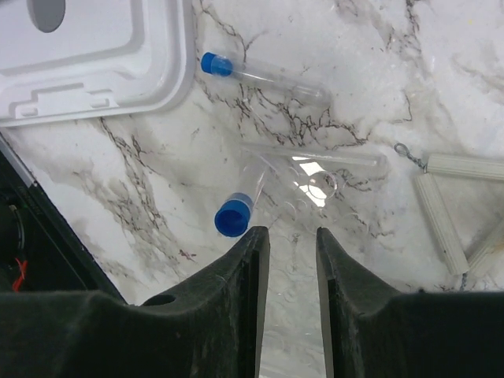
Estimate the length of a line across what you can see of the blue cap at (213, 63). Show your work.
Physical size ≈ 2.0 cm
Edge pixels: (201, 60), (232, 70)
Size in the image = √((232 − 201)² + (70 − 60)²) = 33 px
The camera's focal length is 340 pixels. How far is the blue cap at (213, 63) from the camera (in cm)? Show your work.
Distance from the camera = focal length × physical size / size in the image = 340 × 2.0 / 33 = 20.6 cm
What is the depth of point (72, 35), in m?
0.238
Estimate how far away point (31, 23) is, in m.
0.249
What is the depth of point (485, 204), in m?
0.181
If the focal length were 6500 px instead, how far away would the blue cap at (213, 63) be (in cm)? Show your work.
Distance from the camera = focal length × physical size / size in the image = 6500 × 2.0 / 33 = 393.9 cm
